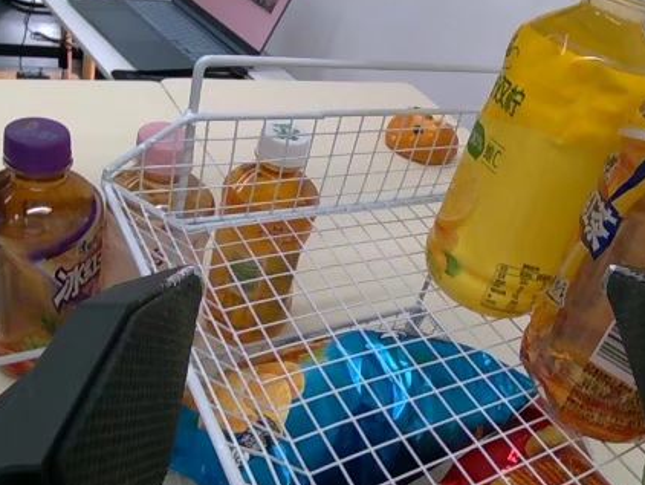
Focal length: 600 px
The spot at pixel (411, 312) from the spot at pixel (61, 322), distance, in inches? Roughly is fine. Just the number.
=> 9
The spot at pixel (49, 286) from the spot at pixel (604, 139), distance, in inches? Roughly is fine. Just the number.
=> 11
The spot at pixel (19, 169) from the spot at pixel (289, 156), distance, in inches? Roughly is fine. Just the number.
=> 5
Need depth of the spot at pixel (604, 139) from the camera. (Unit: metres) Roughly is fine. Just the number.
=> 0.20
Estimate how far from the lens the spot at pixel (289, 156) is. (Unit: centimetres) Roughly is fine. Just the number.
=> 34
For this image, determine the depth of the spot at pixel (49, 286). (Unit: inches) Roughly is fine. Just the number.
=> 12
